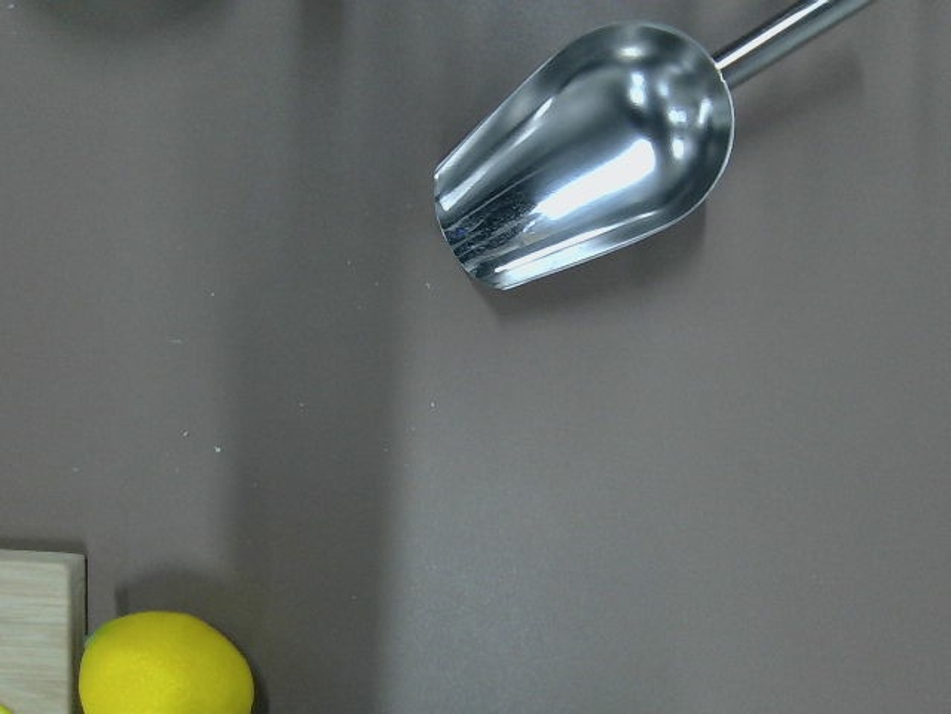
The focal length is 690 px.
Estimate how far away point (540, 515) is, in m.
0.37
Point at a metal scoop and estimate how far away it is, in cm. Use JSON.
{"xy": [586, 149], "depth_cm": 33.7}
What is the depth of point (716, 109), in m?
0.32
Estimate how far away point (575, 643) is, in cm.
37.1
